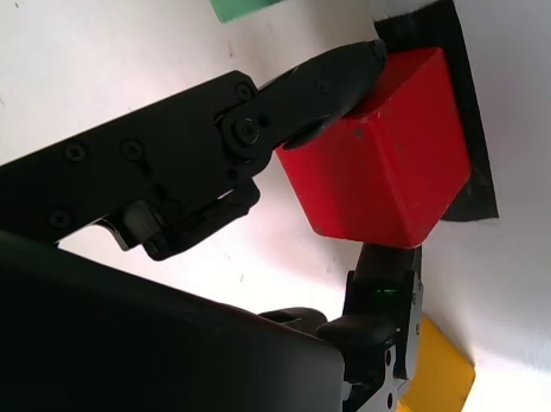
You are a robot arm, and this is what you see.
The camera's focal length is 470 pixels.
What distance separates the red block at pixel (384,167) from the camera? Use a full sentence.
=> The depth of the red block at pixel (384,167) is 0.125 meters.
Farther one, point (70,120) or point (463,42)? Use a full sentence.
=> Measured from the camera, the farther of point (70,120) and point (463,42) is point (70,120).
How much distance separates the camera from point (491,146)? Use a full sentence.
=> The distance between the lens and point (491,146) is 0.165 meters.
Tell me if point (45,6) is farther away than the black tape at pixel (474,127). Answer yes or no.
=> yes
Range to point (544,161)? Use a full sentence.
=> The distance from the camera to point (544,161) comes out to 0.156 meters.
